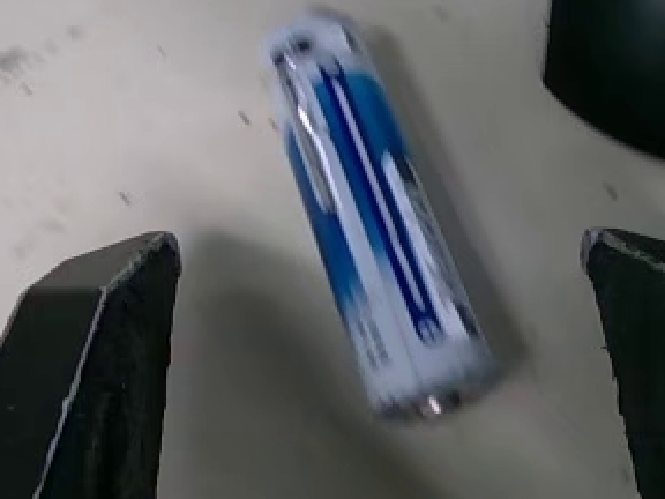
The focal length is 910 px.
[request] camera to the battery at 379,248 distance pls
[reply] 9.5 cm
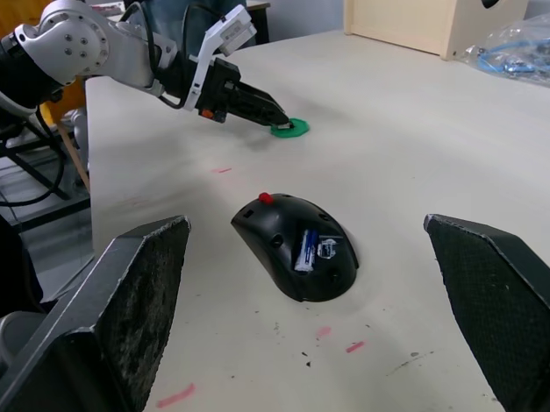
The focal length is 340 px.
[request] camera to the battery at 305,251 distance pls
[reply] 22.5 cm
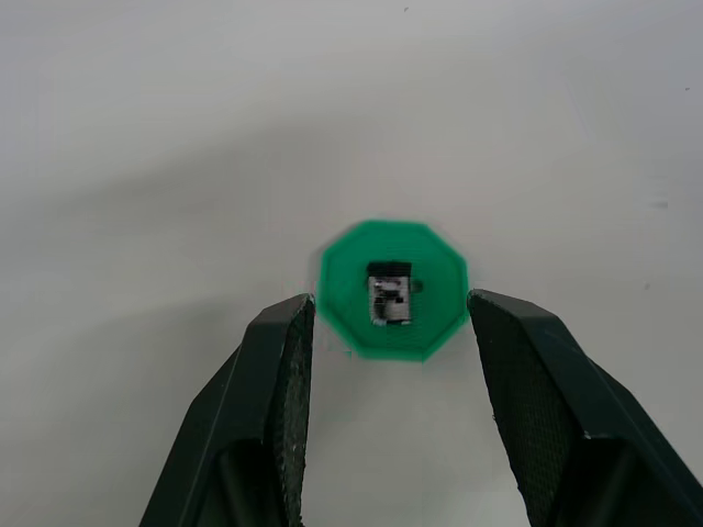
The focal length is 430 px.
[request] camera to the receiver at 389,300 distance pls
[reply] 13.2 cm
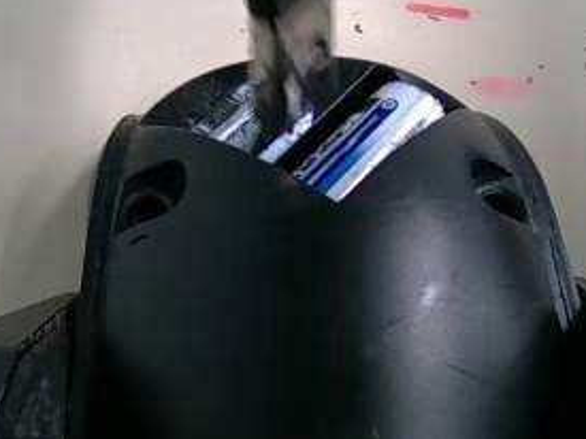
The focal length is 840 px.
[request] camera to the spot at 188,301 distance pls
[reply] 9.0 cm
